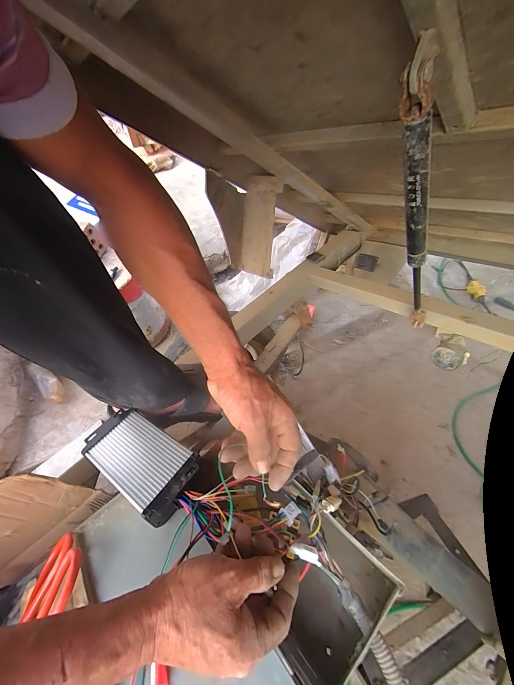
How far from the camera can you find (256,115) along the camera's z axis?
1.396ft

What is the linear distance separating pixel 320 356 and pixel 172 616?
1009 mm

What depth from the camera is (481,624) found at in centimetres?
38.4

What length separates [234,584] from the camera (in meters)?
0.220

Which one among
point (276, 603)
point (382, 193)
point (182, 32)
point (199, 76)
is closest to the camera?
point (276, 603)

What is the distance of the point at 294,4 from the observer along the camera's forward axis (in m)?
0.228

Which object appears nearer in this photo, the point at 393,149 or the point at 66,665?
the point at 66,665

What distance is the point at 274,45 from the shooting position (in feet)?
0.903

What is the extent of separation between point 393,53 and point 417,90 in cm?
6.3

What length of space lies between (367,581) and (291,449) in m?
0.210

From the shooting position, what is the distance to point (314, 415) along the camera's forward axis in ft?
3.199

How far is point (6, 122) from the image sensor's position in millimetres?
177

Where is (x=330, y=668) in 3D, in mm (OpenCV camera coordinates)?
(81, 360, 297)

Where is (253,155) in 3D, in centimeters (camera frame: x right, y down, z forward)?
(-0.6, -33.2, 47.7)

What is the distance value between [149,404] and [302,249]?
3.525 feet

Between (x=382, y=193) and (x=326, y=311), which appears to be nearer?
(x=382, y=193)

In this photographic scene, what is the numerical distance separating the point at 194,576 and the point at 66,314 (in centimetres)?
24.9

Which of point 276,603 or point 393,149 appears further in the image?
point 393,149

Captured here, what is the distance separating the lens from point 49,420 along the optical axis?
38.74 inches

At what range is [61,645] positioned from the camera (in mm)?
179

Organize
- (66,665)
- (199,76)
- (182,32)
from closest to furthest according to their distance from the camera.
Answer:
(66,665) < (182,32) < (199,76)

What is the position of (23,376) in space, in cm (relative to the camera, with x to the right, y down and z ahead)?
(-91.3, 13.1, 105.2)

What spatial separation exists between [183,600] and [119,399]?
0.867 ft
